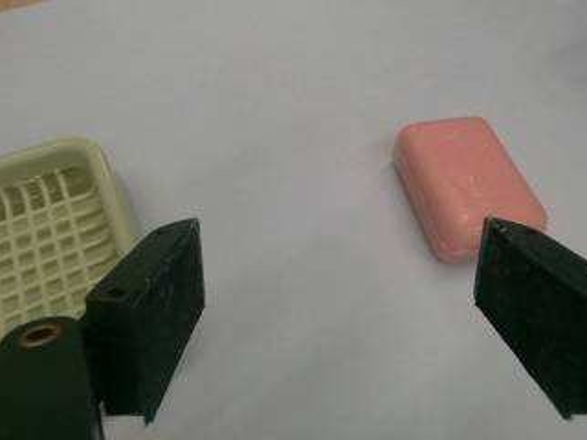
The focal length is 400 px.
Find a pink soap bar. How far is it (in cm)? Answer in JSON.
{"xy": [463, 178], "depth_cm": 19.7}
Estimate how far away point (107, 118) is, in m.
0.248
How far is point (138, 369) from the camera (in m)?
0.067
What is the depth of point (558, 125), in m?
0.260
